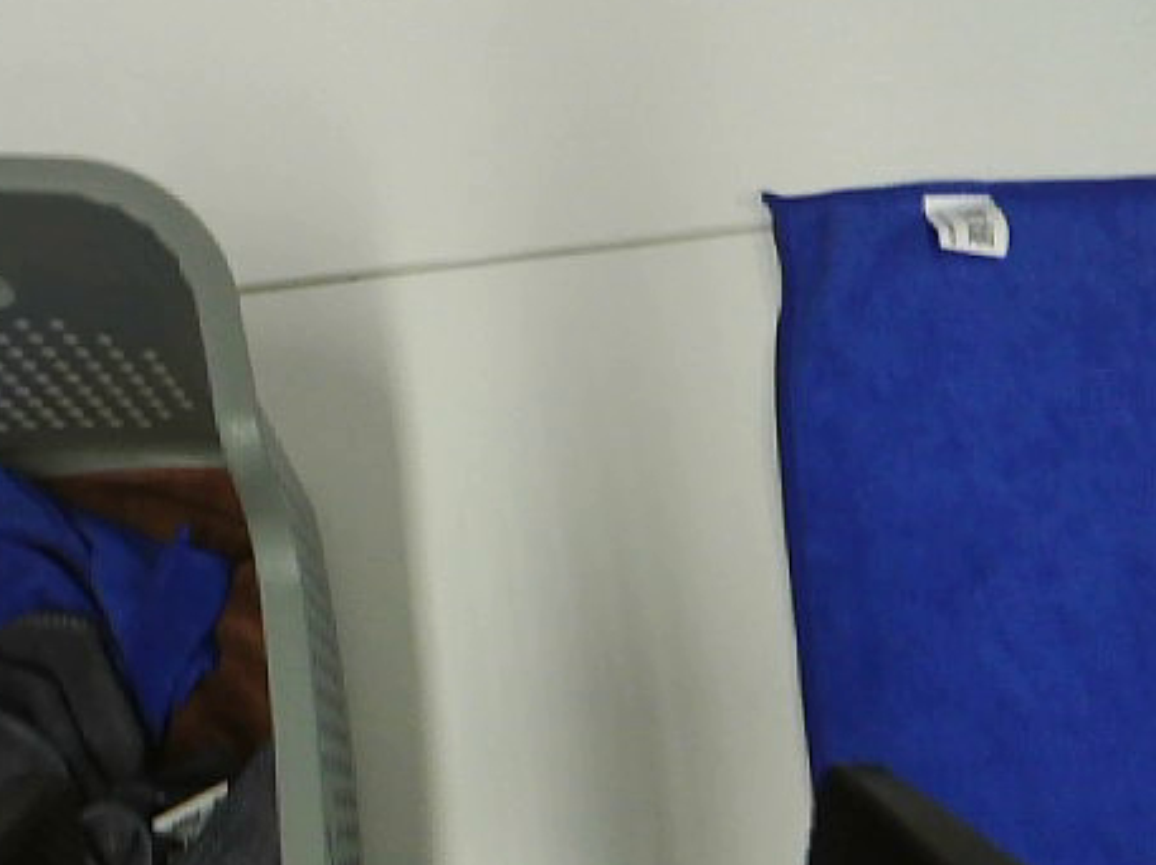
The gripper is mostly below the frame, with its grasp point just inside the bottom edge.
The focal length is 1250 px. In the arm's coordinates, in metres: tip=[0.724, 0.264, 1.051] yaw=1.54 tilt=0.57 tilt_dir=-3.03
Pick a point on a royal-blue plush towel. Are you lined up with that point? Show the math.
Royal-blue plush towel: at (1018, 436)
Going straight down, the gripper lands at: (502, 814)
Gap right in the picture ≈ 0.188 m
Gap up in the picture ≈ 0.139 m
Picture right, in the arm's axes = (cos(yaw), sin(yaw)) = (cos(1.54), sin(1.54)) = (0.031, 1.000)
Picture up, in the arm's axes = (-sin(yaw), cos(yaw)) = (-1.000, 0.031)
Move = gap right · picture right + gap up · picture up = 0.188 · (0.031, 1.000) + 0.139 · (-1.000, 0.031) = (-0.133, 0.192) m
Target = tip + move = (0.724, 0.264) + (-0.133, 0.192) = (0.591, 0.456) m
Distance to move = √((-0.133)² + 0.192²) = 0.234 m
Lined up (within 0.02 m)? 0.234 ≥ 0.02, so no
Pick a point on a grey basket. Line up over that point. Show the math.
Grey basket: at (79, 347)
Going straight down, the gripper lands at: (502, 814)
Gap right in the picture ≈ -0.130 m
Gap up in the picture ≈ 0.140 m
Picture right, in the arm's axes = (cos(yaw), sin(yaw)) = (cos(1.54), sin(1.54)) = (0.031, 1.000)
Picture up, in the arm's axes = (-sin(yaw), cos(yaw)) = (-1.000, 0.031)
Move = gap right · picture right + gap up · picture up = -0.130 · (0.031, 1.000) + 0.140 · (-1.000, 0.031) = (-0.144, -0.126) m
Target = tip + move = (0.724, 0.264) + (-0.144, -0.126) = (0.580, 0.138) m
Distance to move = √((-0.144)² + (-0.126)²) = 0.191 m
Lined up already (within 0.02 m)? 0.191 ≥ 0.02, so no
